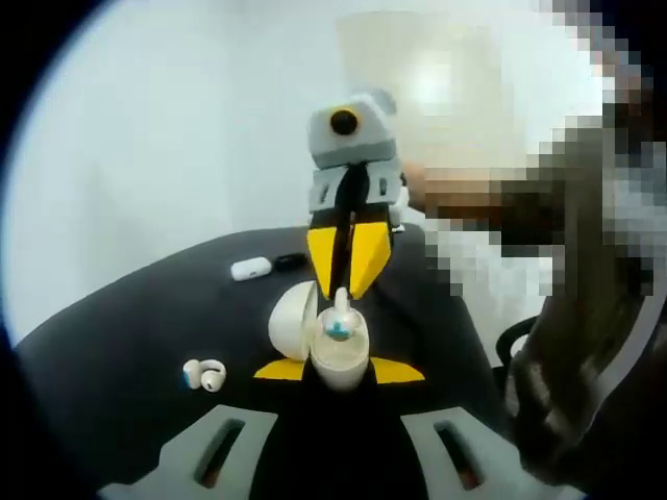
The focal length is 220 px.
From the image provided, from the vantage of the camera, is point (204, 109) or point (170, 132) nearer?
point (170, 132)

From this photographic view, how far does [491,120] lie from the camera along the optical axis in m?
0.484

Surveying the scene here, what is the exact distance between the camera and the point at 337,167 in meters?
0.187

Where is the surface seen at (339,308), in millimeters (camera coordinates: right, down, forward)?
(-1, 25, 106)

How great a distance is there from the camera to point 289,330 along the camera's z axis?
87 millimetres

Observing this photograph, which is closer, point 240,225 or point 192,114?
point 192,114

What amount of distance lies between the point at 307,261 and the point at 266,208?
0.489 m

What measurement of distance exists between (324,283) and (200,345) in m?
0.122

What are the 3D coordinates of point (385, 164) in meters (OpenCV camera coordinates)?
(0.038, -0.079, 0.172)

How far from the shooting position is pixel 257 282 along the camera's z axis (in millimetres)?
269

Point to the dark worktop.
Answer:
[125,333]

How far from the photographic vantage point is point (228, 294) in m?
0.239

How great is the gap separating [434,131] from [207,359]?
738mm

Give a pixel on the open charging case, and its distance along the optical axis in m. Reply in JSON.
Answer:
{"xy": [331, 349], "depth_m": 0.091}

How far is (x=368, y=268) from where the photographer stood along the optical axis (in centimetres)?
11.8

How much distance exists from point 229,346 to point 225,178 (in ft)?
2.450

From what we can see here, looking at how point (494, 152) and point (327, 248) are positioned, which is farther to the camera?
point (494, 152)

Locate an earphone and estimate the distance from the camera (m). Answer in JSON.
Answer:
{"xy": [338, 316], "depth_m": 0.101}

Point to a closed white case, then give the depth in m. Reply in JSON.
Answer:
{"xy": [249, 269], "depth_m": 0.285}

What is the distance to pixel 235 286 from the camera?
0.854 ft

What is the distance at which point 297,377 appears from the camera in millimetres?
76
